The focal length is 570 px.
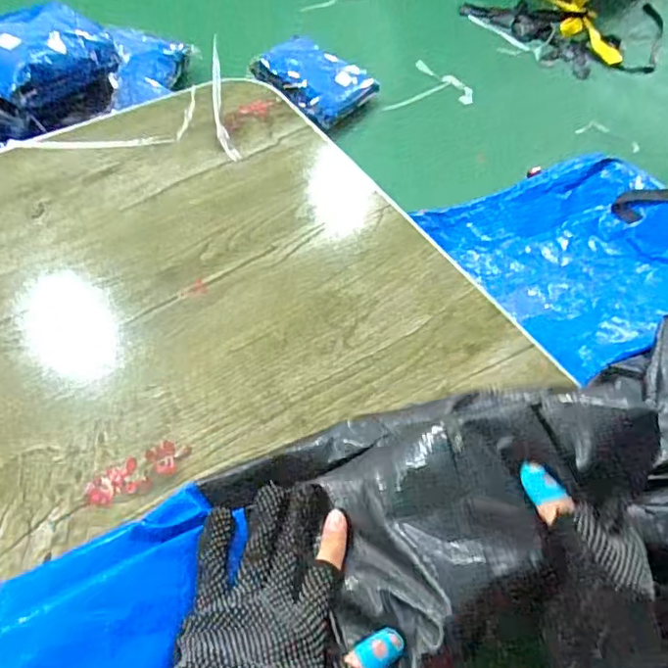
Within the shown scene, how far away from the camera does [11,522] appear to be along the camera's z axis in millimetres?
383

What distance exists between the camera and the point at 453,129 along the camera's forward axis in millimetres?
1424

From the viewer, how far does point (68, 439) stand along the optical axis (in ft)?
1.363

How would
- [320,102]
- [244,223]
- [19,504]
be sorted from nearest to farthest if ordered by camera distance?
[19,504] → [244,223] → [320,102]

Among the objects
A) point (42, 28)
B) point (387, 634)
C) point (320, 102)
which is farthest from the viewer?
point (320, 102)

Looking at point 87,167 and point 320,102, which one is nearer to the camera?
point 87,167

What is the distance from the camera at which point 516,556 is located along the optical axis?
1.092 ft

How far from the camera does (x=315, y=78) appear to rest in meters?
1.331

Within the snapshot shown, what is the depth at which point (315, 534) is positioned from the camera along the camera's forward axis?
0.369m

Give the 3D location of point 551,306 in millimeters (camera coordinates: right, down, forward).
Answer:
(358, -46, 931)

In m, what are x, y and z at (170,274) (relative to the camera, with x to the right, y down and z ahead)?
(-0.145, -0.053, 0.505)

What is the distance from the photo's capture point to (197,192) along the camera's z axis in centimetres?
56.0

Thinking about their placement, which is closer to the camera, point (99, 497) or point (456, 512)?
point (456, 512)

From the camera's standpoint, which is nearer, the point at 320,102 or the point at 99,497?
the point at 99,497

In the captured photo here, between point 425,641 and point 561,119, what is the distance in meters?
1.451

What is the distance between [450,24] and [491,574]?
1.678 m

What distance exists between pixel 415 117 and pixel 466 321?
3.464 ft

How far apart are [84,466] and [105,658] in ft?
0.446

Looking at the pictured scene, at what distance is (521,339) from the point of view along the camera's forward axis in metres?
0.496

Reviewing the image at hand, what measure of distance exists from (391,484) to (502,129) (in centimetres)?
129.4

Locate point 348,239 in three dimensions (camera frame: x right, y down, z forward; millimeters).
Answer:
(14, -92, 549)

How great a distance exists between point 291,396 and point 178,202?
0.238 meters

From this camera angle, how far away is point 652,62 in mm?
1566
